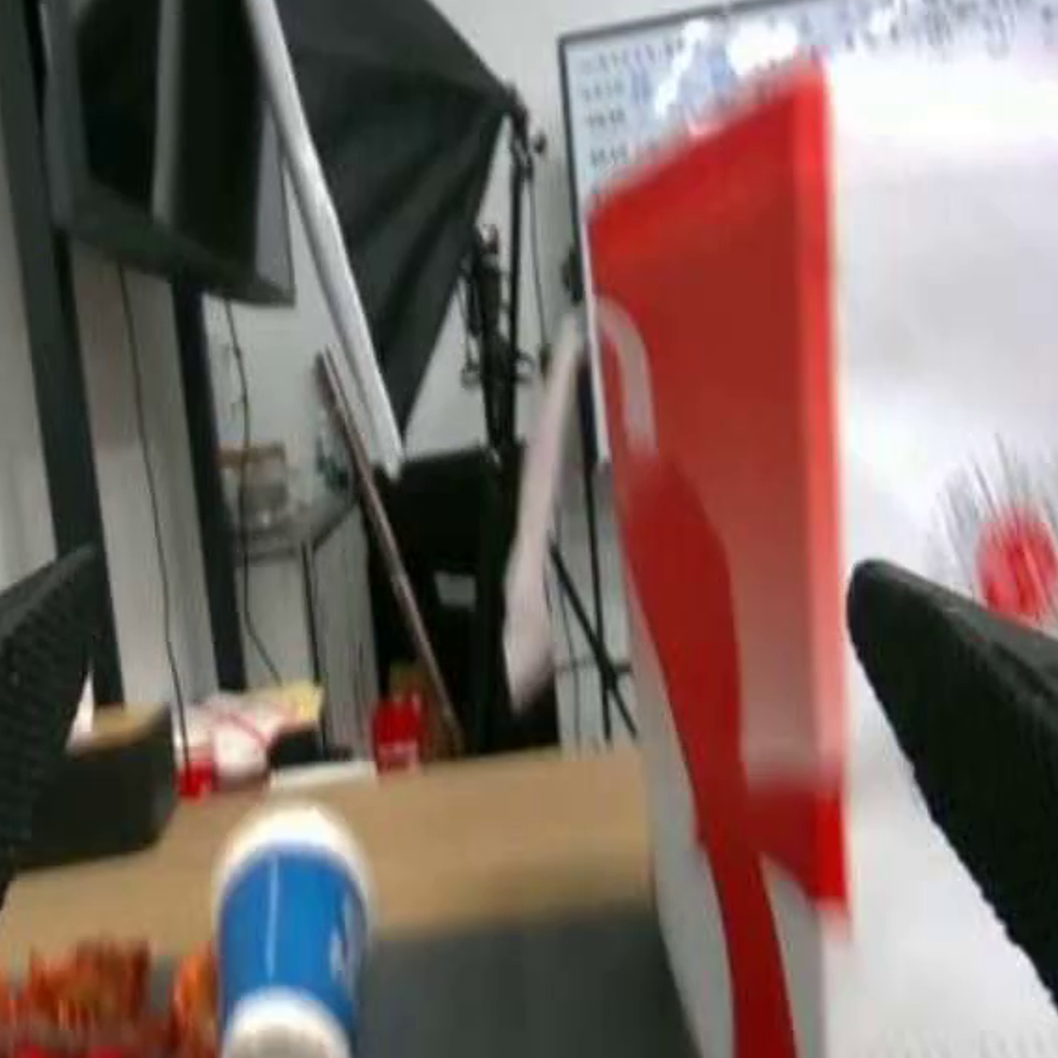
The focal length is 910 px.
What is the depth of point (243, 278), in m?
1.265
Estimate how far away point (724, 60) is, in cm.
237.7
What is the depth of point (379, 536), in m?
2.692
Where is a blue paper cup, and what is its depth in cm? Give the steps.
Pixel: (293, 885)
Opposite edges: (221, 980), (357, 980)
Apparent size = 357 - 221 = 136 px
Actual size ≈ 6.4 cm
Distance from the camera = focal length * actual size / apparent size = 910 * 6.4 / 136 = 42.8 cm
